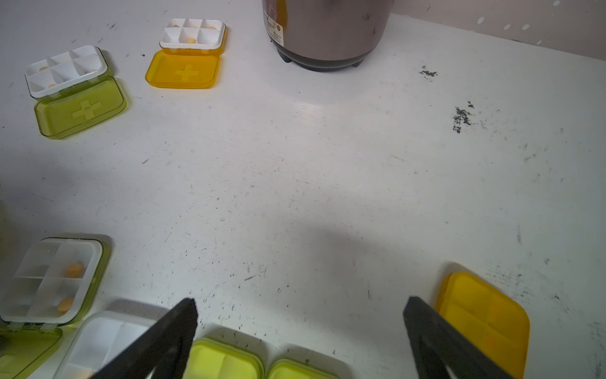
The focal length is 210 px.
[request] What is the current distance between the fingertips and the open lime-lidded pillbox at 65,69? Reply in plain English.
[reply] Distance from the fingertips to the open lime-lidded pillbox at 65,69: 441 mm.
[request] Which one are the fingertips closer to: the open orange-lidded pillbox at 183,70 or the shut orange pillbox at 485,321? Use a full sentence.
[reply] Checking the open orange-lidded pillbox at 183,70 against the shut orange pillbox at 485,321, the one nearer my gripper is the shut orange pillbox.
